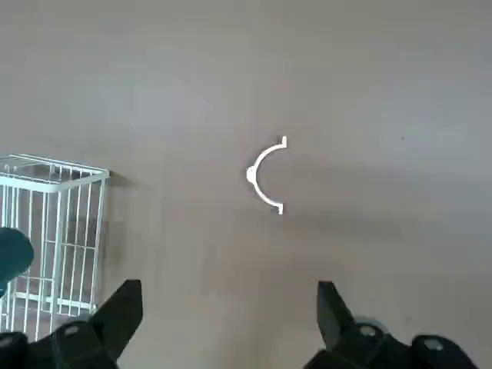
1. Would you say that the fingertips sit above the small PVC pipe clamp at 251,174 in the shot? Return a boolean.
false
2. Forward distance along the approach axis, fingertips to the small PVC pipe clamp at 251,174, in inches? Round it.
17 inches
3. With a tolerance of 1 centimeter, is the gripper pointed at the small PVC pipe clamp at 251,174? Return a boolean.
false
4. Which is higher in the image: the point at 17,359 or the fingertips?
the fingertips
